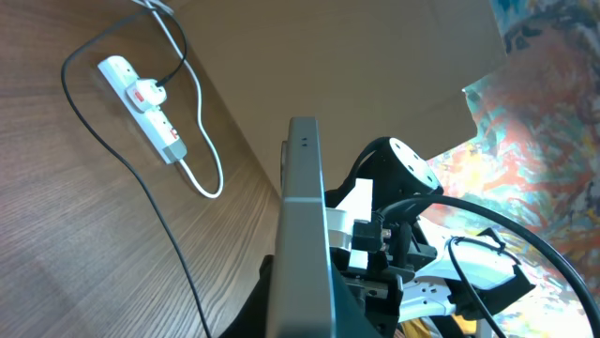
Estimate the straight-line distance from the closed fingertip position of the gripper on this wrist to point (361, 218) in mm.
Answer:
88

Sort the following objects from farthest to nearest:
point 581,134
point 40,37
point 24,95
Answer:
point 581,134
point 40,37
point 24,95

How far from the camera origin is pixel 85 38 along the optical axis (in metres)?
0.508

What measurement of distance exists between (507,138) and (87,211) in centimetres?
256.3

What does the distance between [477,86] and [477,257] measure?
84.72 inches

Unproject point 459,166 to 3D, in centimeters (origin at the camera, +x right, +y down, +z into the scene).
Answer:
(121.6, -2.3, 231.3)

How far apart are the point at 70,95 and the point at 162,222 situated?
22.6 centimetres

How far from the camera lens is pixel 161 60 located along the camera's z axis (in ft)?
2.327

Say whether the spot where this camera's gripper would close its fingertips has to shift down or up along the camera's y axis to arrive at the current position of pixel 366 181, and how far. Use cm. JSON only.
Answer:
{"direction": "up", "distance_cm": 2.6}

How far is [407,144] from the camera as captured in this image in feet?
3.041

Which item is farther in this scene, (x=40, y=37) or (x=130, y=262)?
(x=40, y=37)

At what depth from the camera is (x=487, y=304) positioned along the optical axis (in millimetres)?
424

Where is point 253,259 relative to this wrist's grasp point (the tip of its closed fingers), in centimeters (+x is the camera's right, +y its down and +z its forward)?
(-10.6, 17.1, 59.8)

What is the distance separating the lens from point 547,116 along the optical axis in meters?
2.116

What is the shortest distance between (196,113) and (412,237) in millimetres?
610

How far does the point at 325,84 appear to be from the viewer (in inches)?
35.14

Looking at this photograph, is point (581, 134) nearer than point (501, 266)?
No

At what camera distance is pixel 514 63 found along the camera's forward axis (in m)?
2.049

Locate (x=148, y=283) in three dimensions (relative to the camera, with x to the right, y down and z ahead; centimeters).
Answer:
(-20.7, 15.4, 41.0)

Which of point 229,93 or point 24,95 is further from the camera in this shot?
point 229,93

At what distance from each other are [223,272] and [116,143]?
0.292 metres

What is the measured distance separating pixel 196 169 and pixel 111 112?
199 mm

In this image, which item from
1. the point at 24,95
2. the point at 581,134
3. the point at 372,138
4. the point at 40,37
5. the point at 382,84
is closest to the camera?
the point at 24,95

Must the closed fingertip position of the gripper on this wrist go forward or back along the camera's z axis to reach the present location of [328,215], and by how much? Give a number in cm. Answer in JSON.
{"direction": "forward", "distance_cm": 7.7}

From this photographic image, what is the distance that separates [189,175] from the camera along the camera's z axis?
0.602m

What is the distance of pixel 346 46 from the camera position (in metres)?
0.850

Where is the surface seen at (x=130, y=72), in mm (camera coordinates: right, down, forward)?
(-305, -174, 542)
